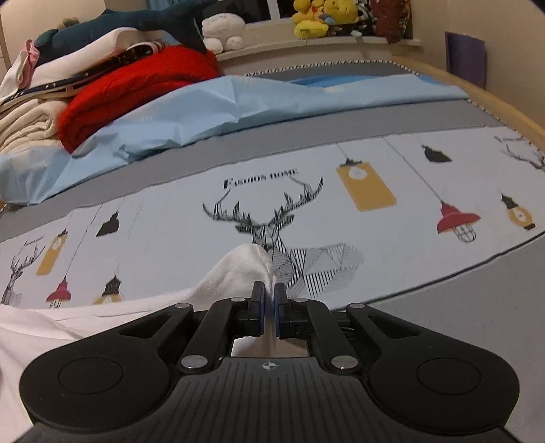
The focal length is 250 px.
What's the depth of the point at <91, 241> in this frame? No need to be exact. Reply in plain English.
The depth is 40 cm.
the depth at the point at <279, 159>? No need to be exact. Reply in plain English.
I'd estimate 45 cm.
is the point at <269, 101> nearer to camera compared to the point at <72, 234>
nope
how far away is the point at <466, 341> from the camera in this shot
No need to be exact. Reply in plain English.
The camera is 17 cm from the point at <466, 341>.
Where along the depth axis is the point at <369, 244>, counting from the camera? No need to be exact. Reply in plain English.
Roughly 28 cm.
The point at <198, 225>: more than 27 cm from the lens or not?
yep
Could you work out the distance between the point at <369, 244> and the point at <198, 225>? No need to be exact. Reply in plain English.
It's about 23 cm.
